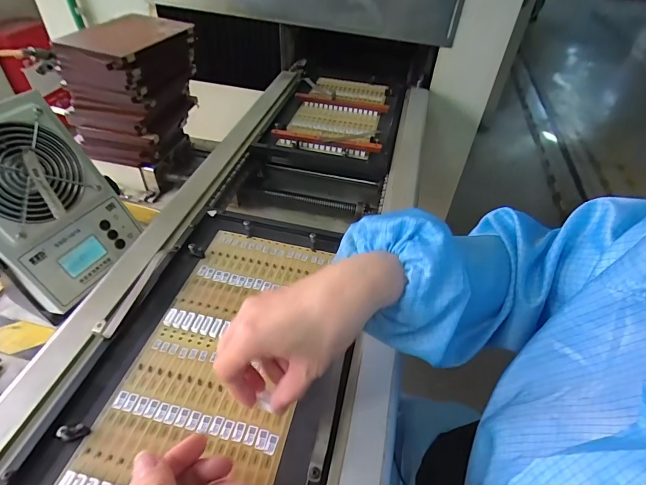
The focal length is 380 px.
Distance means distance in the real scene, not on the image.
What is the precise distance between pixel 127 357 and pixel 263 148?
38.9 cm

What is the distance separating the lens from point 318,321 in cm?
25.0

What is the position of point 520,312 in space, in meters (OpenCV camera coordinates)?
(0.166, 0.058, 0.319)

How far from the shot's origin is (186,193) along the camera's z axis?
1.675 ft

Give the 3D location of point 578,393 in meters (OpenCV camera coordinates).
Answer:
(0.173, 0.102, 0.257)

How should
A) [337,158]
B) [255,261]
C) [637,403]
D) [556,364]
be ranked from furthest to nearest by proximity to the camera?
1. [337,158]
2. [255,261]
3. [556,364]
4. [637,403]

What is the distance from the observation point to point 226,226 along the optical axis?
502mm

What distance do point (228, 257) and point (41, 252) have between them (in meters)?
0.222

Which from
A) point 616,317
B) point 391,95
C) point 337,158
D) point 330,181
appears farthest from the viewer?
point 391,95

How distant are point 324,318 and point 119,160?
0.585 m

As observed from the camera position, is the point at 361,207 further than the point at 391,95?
No

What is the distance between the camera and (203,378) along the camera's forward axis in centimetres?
35.4

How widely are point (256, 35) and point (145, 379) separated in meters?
0.814

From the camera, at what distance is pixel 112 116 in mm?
615

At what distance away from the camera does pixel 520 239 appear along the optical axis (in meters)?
0.319

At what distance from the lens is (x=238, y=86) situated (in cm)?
101.6

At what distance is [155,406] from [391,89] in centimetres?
76.8

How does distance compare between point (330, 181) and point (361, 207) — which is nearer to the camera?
point (361, 207)

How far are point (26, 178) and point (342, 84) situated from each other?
0.651m

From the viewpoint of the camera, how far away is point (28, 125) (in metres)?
0.440

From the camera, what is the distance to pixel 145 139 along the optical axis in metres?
0.634

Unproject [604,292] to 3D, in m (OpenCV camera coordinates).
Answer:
(0.187, 0.033, 0.253)
